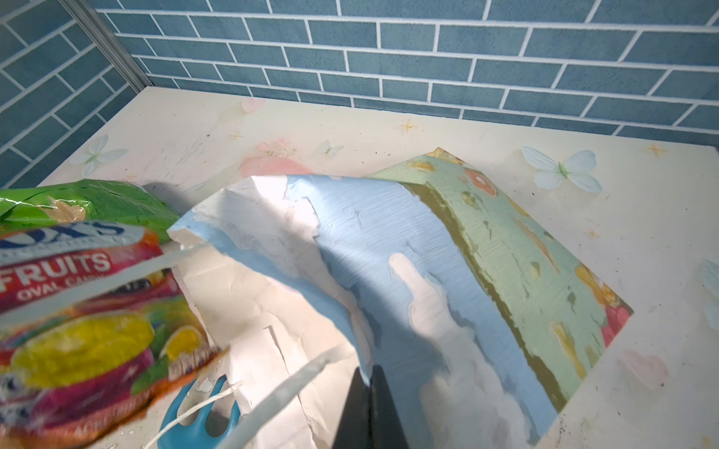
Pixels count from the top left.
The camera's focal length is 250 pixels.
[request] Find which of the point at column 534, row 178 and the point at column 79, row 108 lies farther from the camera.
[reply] The point at column 79, row 108
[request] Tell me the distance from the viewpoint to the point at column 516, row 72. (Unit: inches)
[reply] 15.1 in
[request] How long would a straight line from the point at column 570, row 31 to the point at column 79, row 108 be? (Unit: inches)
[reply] 35.3 in
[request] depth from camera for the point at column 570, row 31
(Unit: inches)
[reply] 13.0 in
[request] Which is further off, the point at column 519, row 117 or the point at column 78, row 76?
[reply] The point at column 78, row 76
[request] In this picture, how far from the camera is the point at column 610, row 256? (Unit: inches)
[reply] 12.2 in
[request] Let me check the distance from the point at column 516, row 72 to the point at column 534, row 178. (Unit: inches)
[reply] 6.1 in
